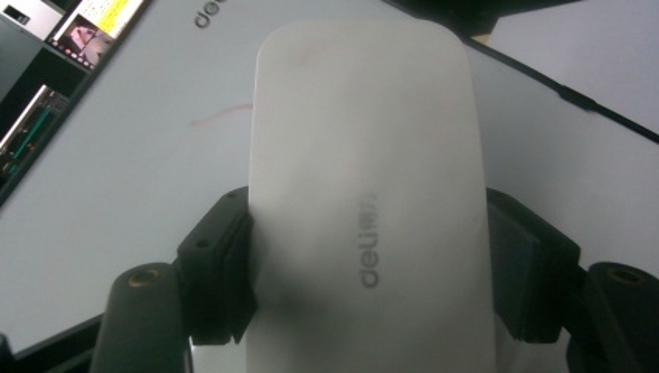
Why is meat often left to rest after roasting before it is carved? Resting helps the meat keep more of its juices when it is cut.
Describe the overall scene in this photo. A dark two-jawed gripper holds a white, rounded rectangular object marked "deli" above a pale, smooth surface. A faint reddish line is drawn on the surface, and a thin black cord-like strip runs across the upper right. Part of a colourful display or picture shows in the upper left corner.
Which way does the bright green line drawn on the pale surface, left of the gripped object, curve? The line drawn there is reddish, not bright green, and it curves gently upward to the right.
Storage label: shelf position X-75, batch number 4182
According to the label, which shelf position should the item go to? Shelf position X-75
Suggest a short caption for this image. Gripper holding a white deli-branded object
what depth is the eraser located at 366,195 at 8.6 cm.
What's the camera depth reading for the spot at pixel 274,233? 8.6 cm.
